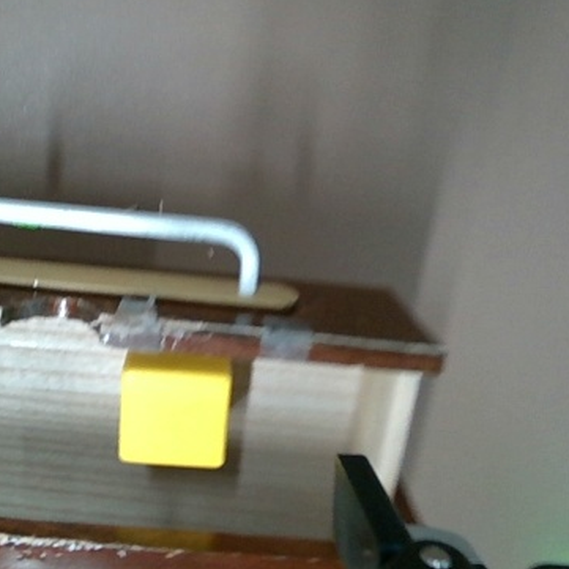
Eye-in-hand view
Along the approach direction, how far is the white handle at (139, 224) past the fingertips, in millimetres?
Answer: 114 mm.
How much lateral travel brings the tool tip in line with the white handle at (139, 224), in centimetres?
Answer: Left: 1.5 cm.
